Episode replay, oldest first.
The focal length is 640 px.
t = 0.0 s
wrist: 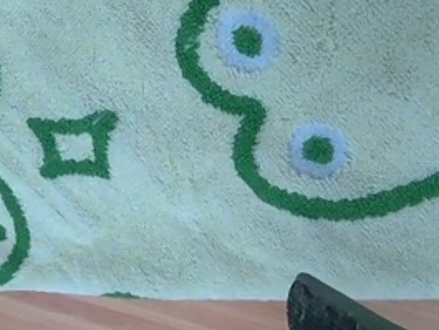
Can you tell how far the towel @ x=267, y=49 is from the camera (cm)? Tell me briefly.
That's 21.3 centimetres.
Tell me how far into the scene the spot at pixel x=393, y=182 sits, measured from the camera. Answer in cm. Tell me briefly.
It's about 22.6 centimetres away.
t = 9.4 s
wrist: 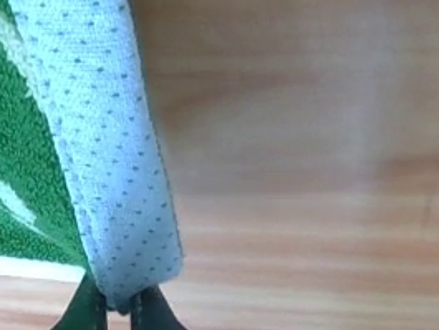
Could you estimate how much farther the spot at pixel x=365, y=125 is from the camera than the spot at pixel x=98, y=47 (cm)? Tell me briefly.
by 2.6 centimetres
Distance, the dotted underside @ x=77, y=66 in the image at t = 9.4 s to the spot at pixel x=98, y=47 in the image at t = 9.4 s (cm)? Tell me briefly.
About 0.5 centimetres.
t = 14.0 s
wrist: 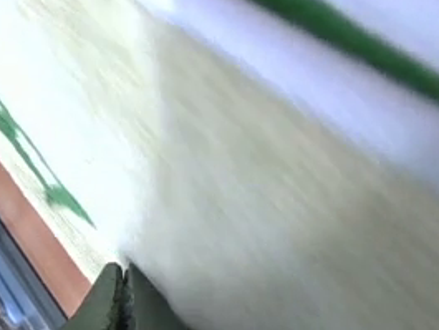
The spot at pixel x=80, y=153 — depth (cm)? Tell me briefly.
Estimated at 12.9 centimetres.
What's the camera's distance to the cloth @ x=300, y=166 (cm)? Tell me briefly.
It's roughly 6.6 centimetres from the lens.
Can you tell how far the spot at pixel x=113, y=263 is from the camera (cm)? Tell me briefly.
Roughly 14.8 centimetres.
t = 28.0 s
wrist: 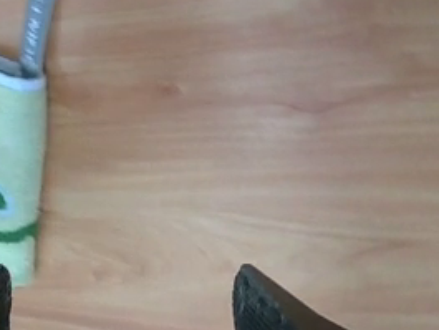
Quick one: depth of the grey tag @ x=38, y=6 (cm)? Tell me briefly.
Looks like 27.5 centimetres.
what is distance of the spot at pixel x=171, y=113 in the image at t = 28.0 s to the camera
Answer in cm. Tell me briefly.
Maybe 28.2 centimetres.
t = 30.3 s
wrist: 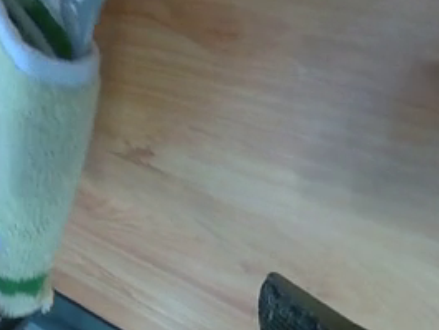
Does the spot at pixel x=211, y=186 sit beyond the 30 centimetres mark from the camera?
no
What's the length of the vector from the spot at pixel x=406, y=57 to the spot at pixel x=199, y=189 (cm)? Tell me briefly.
My estimate is 9.2 centimetres.
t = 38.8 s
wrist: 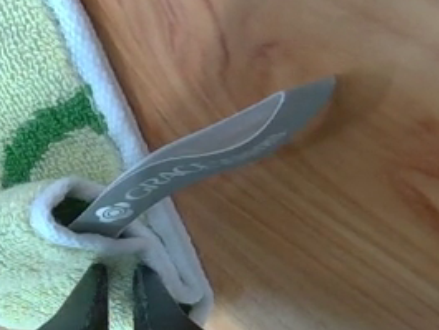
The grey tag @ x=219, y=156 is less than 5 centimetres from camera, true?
no
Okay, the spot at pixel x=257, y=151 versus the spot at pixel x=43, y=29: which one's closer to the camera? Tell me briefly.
Looks like the spot at pixel x=257, y=151.
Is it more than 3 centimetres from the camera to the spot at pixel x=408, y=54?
yes
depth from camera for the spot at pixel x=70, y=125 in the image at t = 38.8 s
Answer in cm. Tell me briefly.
I'd say 13.1 centimetres.
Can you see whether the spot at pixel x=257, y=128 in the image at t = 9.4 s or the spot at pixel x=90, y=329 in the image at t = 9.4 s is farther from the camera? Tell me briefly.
The spot at pixel x=257, y=128 in the image at t = 9.4 s is further away.
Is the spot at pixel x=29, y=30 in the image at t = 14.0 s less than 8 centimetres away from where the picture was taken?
no
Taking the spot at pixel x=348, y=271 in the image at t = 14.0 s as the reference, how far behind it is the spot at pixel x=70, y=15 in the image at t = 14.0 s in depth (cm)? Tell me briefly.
2.2 centimetres behind.
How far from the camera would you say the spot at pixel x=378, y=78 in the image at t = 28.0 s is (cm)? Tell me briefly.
Estimated at 24.8 centimetres.
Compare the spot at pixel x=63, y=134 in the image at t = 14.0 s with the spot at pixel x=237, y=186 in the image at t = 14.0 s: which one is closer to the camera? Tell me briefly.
The spot at pixel x=237, y=186 in the image at t = 14.0 s is nearer.
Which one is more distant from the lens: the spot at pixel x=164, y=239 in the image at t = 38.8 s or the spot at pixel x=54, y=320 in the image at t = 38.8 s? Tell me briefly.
It's the spot at pixel x=164, y=239 in the image at t = 38.8 s.
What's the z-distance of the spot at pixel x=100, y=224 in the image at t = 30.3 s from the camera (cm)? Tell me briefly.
I'd say 27.4 centimetres.
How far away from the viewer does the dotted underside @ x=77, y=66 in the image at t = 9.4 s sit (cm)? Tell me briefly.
10.3 centimetres or so.
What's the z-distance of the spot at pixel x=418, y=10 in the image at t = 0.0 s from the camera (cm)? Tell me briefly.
19.5 centimetres from the camera.
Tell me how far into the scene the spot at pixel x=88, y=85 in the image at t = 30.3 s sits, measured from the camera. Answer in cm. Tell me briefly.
Maybe 14.1 centimetres.
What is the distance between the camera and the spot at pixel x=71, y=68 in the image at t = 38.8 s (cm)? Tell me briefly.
The depth is 12.4 centimetres.
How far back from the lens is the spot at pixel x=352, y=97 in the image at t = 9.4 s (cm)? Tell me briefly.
Estimated at 12.2 centimetres.
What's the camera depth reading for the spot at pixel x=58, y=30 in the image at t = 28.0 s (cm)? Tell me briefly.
It's 28.2 centimetres away.
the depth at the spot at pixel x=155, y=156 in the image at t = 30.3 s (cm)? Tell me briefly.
19.6 centimetres or so.
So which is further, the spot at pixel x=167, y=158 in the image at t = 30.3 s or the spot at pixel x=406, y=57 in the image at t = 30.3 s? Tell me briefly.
The spot at pixel x=167, y=158 in the image at t = 30.3 s lies farther out.
